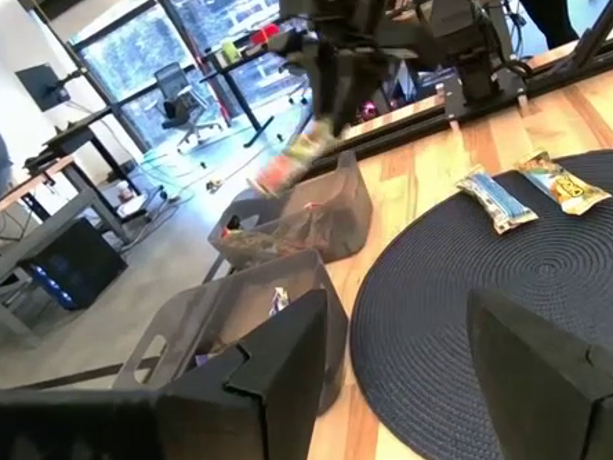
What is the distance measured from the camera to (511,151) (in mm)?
557

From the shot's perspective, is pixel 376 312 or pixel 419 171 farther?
pixel 419 171

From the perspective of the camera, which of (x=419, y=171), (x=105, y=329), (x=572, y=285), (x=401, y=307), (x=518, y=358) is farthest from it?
(x=105, y=329)

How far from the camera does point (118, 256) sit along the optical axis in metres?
3.573

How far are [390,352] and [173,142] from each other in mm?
5310

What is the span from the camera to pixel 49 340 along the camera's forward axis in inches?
123.81

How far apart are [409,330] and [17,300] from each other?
4.035 meters

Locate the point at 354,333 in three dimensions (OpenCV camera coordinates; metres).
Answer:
(0.047, 0.101, 0.434)

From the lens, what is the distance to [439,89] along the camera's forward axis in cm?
81.8

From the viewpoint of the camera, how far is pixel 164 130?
17.365 feet

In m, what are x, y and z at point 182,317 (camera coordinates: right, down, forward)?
(-0.131, 0.094, 0.499)

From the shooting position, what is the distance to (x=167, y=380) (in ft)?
1.502

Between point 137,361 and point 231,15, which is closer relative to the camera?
point 137,361

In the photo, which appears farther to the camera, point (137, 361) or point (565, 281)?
point (137, 361)

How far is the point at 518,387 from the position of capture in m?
0.074

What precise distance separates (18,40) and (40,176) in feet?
6.557

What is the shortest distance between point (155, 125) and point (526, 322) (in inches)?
221.59

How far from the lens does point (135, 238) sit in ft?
13.052

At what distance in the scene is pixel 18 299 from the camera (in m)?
3.694

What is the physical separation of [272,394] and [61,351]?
3.271 m

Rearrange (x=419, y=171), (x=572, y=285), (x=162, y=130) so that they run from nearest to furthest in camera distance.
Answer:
(x=572, y=285) < (x=419, y=171) < (x=162, y=130)

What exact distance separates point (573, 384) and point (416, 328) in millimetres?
352

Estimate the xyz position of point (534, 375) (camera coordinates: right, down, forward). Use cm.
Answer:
(3.7, 2.3, 6.8)
